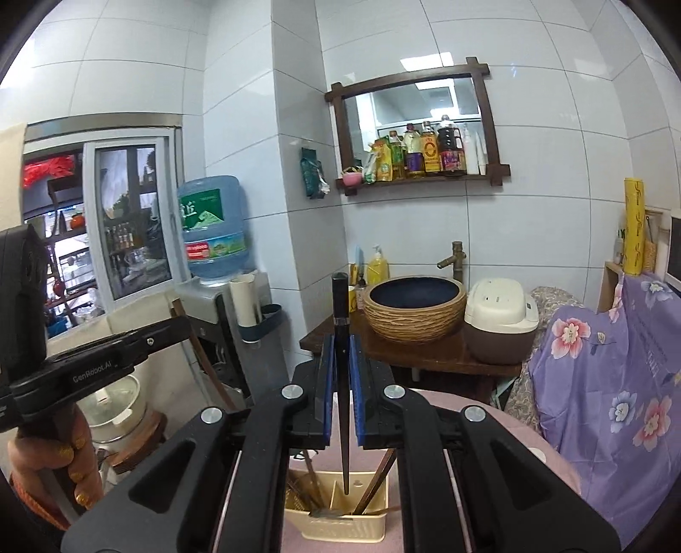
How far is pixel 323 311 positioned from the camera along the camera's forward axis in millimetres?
1120

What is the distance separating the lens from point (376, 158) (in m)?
1.014

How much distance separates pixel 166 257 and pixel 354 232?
0.900 metres

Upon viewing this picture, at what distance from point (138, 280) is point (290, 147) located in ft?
2.779

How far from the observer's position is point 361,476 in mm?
267

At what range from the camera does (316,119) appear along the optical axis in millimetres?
1030

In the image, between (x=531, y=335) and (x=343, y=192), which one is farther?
(x=343, y=192)

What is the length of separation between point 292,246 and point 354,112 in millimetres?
724

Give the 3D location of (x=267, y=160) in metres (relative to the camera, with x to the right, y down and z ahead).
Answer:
(-0.276, -0.429, 0.888)

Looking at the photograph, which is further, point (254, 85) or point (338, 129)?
point (338, 129)

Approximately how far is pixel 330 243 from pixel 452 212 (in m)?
0.549

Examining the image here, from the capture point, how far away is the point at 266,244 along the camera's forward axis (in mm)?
1002

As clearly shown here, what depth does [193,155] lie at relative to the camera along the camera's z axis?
1010mm

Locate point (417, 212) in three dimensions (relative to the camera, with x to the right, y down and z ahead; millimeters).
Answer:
(330, -269, 1082)

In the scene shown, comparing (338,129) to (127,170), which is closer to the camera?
(127,170)

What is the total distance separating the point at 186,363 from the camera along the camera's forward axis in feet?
3.289

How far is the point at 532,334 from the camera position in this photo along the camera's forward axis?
22.09 inches
